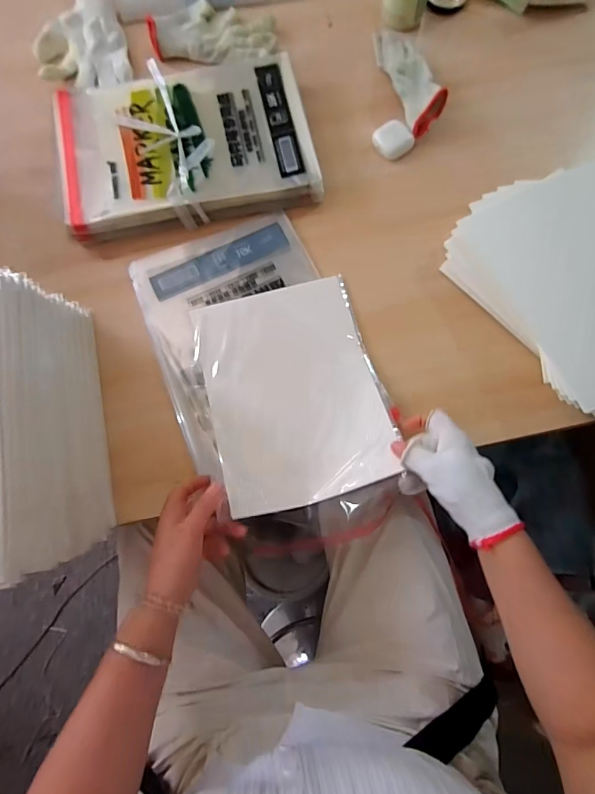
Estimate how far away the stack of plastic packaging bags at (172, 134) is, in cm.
58.0
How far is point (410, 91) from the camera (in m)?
0.59
